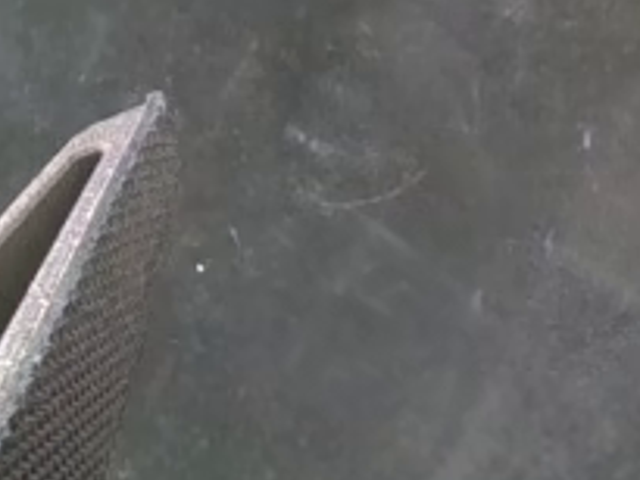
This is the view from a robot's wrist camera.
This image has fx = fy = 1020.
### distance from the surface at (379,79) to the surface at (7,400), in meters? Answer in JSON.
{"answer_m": 0.184}

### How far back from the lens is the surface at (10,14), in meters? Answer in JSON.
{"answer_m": 0.302}

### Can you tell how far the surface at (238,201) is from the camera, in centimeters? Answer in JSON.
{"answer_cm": 28.0}

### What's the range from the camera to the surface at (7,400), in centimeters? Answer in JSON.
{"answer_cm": 9.7}

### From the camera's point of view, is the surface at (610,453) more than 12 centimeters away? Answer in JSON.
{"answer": true}

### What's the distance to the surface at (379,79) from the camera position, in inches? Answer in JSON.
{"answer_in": 10.5}

